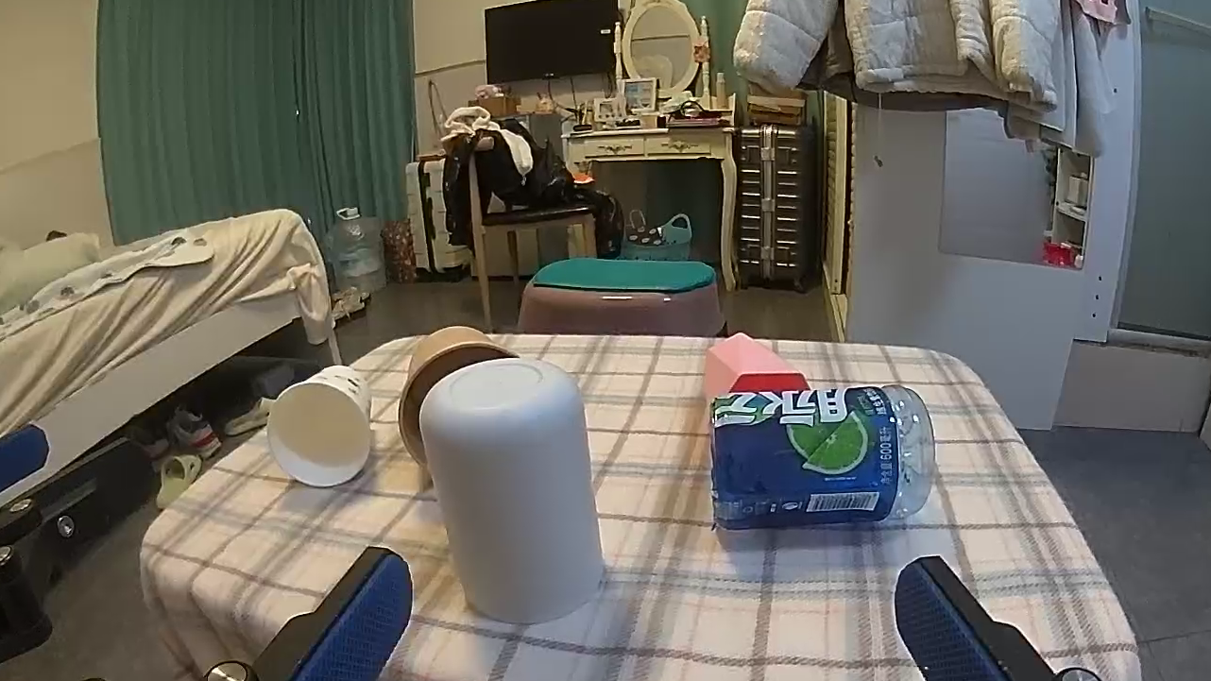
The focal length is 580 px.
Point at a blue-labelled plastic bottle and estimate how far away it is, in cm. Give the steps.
Pixel: (813, 457)
Edge pixels: (821, 388), (824, 525)
Size in pixels = √((824 - 821)² + (525 - 388)²) = 137 px
True size ≈ 6.8 cm
Distance = focal length × true size / size in pixels = 580 × 6.8 / 137 = 28.8 cm
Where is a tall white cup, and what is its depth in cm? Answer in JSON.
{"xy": [516, 490], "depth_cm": 21.4}
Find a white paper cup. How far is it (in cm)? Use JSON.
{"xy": [322, 424], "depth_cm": 32.7}
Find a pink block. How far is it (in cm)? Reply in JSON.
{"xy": [747, 367], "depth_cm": 33.2}
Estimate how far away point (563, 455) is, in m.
0.22
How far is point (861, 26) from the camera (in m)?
0.85
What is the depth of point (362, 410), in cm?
33.5
